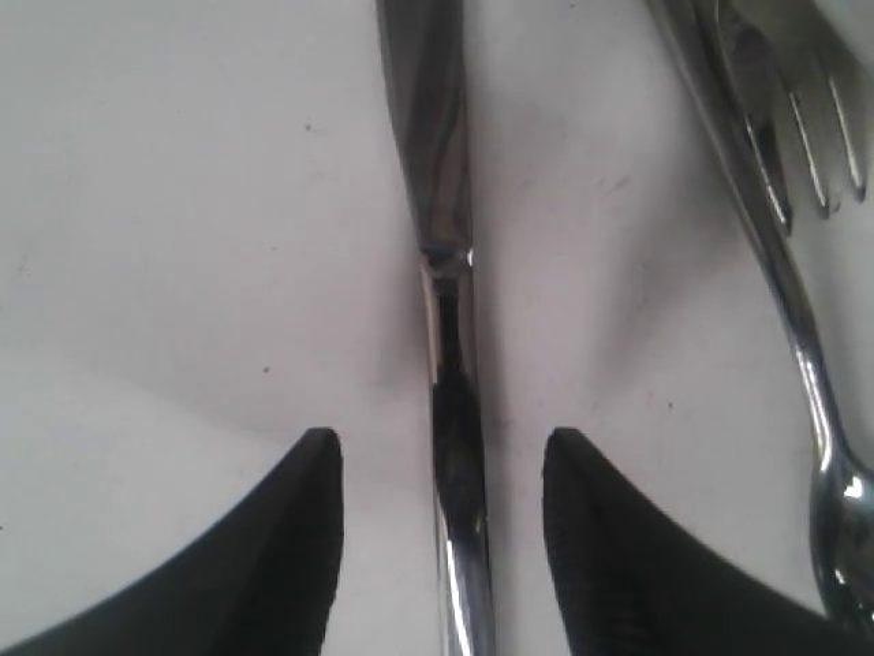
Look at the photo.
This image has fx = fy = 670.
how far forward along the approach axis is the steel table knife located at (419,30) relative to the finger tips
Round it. I'd say 5 centimetres.
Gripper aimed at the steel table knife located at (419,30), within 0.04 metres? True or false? False
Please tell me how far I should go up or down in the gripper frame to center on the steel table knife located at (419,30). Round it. Move 7 centimetres up.
